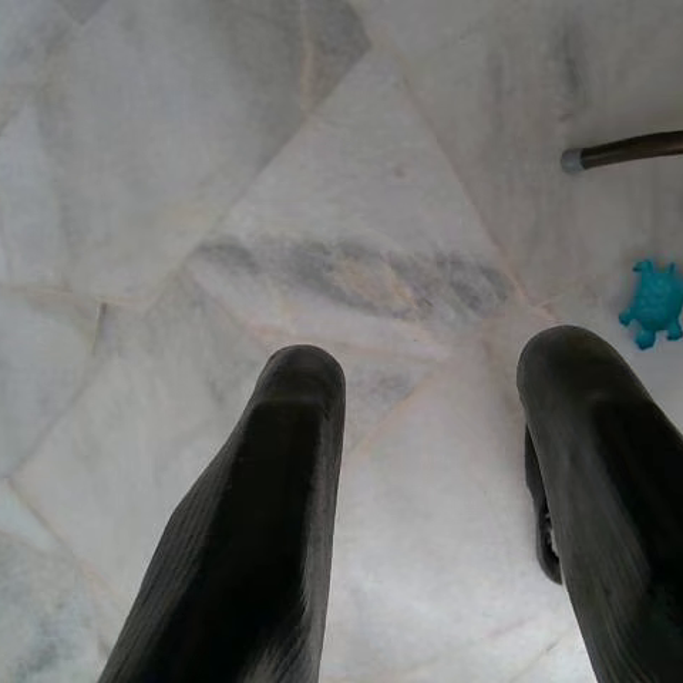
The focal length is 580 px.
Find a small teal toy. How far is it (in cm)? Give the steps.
Position in the image: (659, 300)
Endpoints: (639, 347), (674, 263)
Size in the image = √((674 − 639)² + (347 − 263)²) = 91 px
True size ≈ 9.8 cm
Distance = focal length × true size ÷ size in the image = 580 × 9.8 ÷ 91 = 62.5 cm
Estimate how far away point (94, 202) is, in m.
0.80
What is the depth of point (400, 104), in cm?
70.1
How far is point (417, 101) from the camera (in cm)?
69.7
